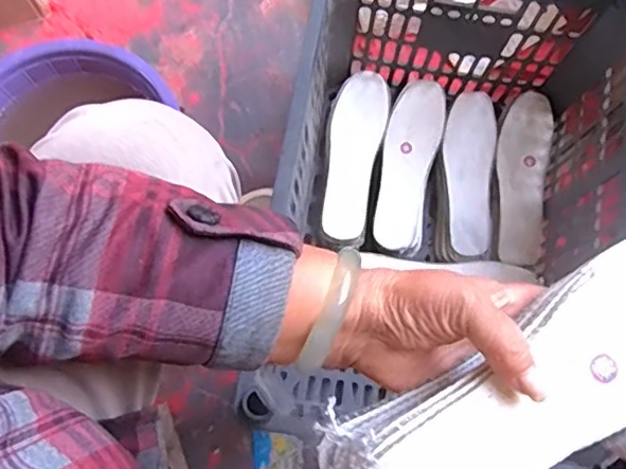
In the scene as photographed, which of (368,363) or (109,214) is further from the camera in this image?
(368,363)

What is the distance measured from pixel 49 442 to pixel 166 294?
0.082m

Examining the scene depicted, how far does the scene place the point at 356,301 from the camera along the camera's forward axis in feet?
1.072

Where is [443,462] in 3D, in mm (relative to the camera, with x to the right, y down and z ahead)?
(66, 116, 312)

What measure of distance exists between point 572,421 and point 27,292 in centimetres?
27.8

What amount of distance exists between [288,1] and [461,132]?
13.36 inches

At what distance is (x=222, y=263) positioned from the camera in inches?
12.33

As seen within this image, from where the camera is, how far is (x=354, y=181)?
31.82 inches

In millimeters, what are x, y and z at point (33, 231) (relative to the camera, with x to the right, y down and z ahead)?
(-130, -1, 289)

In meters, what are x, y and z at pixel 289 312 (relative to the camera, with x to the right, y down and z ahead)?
(-0.012, 0.041, 0.318)

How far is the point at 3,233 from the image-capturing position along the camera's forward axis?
11.24 inches

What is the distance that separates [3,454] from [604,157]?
62.7 cm

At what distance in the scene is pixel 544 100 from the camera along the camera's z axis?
2.706ft

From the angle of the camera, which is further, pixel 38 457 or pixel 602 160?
pixel 602 160

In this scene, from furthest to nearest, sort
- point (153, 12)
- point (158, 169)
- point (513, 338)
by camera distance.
point (153, 12)
point (158, 169)
point (513, 338)

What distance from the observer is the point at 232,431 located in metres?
0.790

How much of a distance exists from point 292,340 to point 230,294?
0.044 metres

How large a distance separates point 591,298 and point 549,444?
80mm

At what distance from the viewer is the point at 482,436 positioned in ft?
1.031

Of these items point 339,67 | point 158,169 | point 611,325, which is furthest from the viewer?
point 339,67

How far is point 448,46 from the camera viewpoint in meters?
0.767

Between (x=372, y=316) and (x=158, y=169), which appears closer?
(x=372, y=316)

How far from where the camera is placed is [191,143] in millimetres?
390
